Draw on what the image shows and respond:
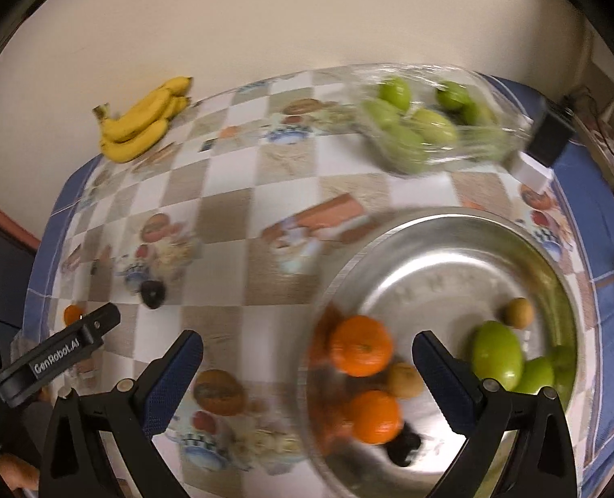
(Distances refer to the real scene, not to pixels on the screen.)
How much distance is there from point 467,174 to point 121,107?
60.4cm

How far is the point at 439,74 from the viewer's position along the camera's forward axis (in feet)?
0.71

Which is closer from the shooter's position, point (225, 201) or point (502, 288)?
point (502, 288)

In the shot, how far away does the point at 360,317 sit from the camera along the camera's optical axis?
15.2 centimetres

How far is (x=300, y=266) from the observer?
201mm

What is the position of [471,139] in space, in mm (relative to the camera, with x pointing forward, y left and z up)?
(176, -151, 103)

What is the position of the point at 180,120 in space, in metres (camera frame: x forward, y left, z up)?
(0.363, 0.226, 0.235)

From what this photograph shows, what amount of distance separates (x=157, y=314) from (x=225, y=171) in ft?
0.57

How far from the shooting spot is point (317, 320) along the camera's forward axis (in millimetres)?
150

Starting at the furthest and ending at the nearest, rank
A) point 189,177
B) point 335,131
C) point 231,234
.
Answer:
point 189,177 → point 335,131 → point 231,234

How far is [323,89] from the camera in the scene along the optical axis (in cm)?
30.0

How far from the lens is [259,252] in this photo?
0.21 meters

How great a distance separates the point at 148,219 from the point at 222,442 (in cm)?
26.5

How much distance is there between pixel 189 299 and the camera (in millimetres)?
210

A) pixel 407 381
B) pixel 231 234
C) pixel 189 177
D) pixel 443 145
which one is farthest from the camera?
pixel 189 177

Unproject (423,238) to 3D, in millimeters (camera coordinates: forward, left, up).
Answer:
(169, -85, 9)

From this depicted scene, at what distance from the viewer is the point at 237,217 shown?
0.23 m

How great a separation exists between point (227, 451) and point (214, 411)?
0.04m

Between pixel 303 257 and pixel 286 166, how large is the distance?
105 millimetres

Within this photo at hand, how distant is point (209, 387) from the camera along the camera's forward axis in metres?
0.17

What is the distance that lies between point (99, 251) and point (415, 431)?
431 millimetres

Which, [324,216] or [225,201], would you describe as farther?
[225,201]

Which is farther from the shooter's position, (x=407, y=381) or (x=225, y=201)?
(x=225, y=201)
